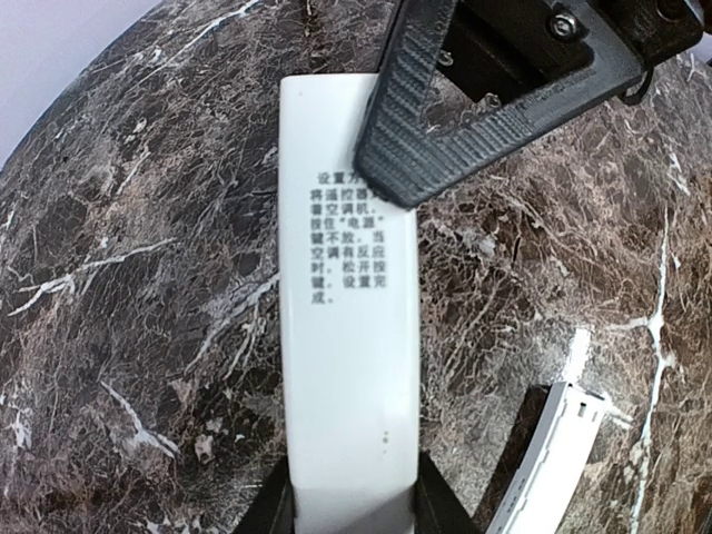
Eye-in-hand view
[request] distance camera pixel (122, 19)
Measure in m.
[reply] 0.359 m
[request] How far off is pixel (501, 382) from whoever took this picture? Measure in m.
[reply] 0.192 m
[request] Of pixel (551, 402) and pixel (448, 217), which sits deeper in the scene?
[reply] pixel (448, 217)
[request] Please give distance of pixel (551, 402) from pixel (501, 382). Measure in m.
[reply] 0.031 m
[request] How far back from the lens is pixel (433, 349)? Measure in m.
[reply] 0.201 m
